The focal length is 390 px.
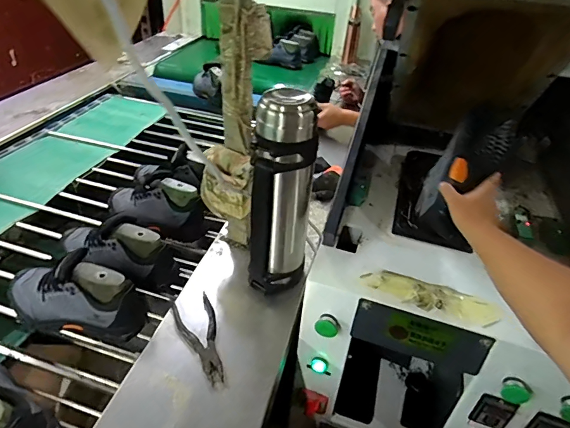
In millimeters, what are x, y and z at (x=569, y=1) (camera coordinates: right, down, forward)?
(398, -298, 536)

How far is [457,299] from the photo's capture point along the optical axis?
0.662 metres

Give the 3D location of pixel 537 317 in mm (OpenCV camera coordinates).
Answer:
(310, 126, 496)

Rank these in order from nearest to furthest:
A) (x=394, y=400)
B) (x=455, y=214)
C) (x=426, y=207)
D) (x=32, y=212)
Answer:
(x=455, y=214), (x=426, y=207), (x=394, y=400), (x=32, y=212)

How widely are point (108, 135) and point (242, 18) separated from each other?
3.459ft

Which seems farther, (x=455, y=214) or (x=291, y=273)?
(x=291, y=273)

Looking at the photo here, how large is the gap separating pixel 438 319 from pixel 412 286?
0.066 m

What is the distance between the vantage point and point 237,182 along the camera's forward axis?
2.623 feet

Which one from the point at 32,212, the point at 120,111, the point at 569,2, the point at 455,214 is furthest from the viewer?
the point at 120,111

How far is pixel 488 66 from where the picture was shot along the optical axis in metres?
0.757

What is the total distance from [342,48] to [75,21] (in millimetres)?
2299

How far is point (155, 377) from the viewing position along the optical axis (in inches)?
26.78

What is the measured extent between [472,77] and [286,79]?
1517 millimetres

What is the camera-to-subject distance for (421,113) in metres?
0.988

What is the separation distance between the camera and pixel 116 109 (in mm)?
1671

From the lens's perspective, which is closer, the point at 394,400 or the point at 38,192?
the point at 394,400

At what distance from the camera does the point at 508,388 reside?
2.126 ft

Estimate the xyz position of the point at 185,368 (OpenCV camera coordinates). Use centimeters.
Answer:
(-17.2, 26.5, 70.0)

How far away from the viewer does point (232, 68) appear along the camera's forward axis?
0.682 metres

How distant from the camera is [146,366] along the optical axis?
2.274 ft

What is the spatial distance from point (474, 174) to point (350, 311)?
1.131 feet

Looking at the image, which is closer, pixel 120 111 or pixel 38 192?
pixel 38 192

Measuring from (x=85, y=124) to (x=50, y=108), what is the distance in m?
0.137
